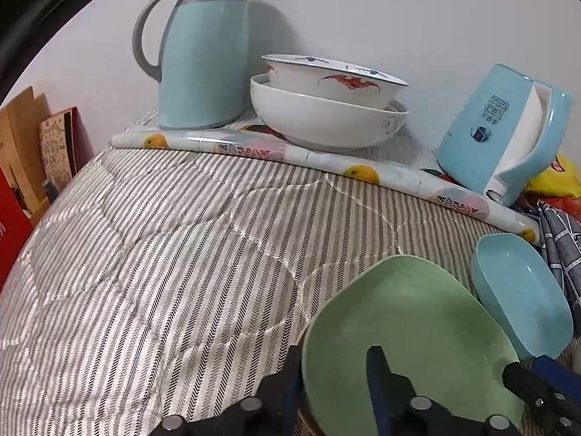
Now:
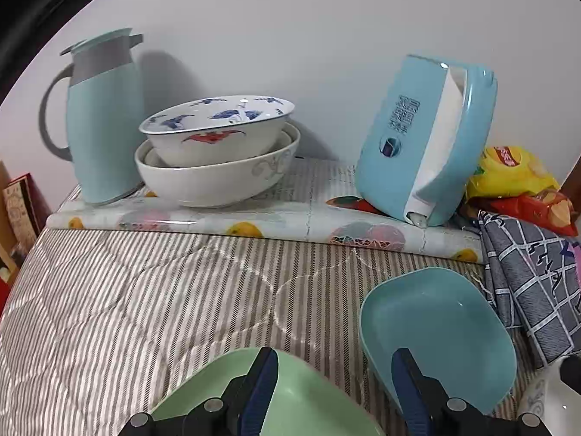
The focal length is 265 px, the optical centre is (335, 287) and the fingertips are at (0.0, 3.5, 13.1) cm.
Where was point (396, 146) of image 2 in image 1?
[486, 134]
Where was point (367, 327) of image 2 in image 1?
[478, 270]
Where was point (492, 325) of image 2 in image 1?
[554, 290]
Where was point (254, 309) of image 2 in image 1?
[381, 240]
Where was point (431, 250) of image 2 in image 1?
[506, 224]
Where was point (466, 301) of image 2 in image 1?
[534, 268]
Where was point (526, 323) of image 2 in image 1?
[574, 293]
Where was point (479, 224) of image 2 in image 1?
[538, 211]
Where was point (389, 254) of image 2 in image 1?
[473, 220]
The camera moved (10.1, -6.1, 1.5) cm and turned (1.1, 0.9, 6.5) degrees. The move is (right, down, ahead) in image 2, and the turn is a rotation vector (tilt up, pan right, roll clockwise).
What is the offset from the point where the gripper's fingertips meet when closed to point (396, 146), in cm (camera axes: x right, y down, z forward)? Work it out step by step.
Match in image 1: (486, 134)
Lens distortion: too large to triangulate
Depth ~ 24.9 cm
Right of the camera ~ 6.6 cm
Down from the camera ~ -15.1 cm
Offset = (right, down, depth) - fingertips = (6.6, -15.1, 24.9) - (0.0, 3.5, 13.1) = (6.6, -18.6, 11.8) cm
Would the fingertips close on that exact spot? no
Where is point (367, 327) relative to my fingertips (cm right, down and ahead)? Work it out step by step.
Match in image 1: (478, 270)
Lens distortion: too large to triangulate
Depth ~ 20.7 cm
Right of the camera = (x - centre x) * depth / focal length = (367 - 335) * 20.7 / 265 = 2.5 cm
Down from the camera = (y - centre y) * depth / focal length = (327 - 287) * 20.7 / 265 = 3.1 cm
Offset = (right, down, depth) - fingertips = (2.5, 3.1, 20.7) - (0.0, 3.5, 13.1) = (2.5, -0.4, 7.6) cm
Would the fingertips close on that exact spot? no
